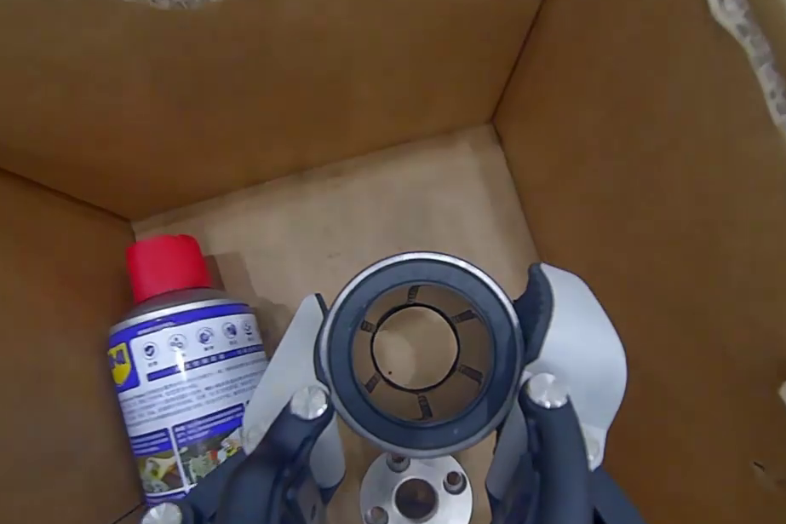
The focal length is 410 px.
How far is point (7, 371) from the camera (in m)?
0.132
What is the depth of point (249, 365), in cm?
17.8
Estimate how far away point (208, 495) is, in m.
0.082
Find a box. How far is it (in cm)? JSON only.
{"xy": [644, 206], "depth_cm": 13.0}
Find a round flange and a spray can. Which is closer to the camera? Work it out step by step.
Round flange: pixel (414, 505), depth ≈ 20.0 cm
Spray can: pixel (184, 377), depth ≈ 16.1 cm
Comparison: 16.1 < 20.0
Closer to the camera: spray can
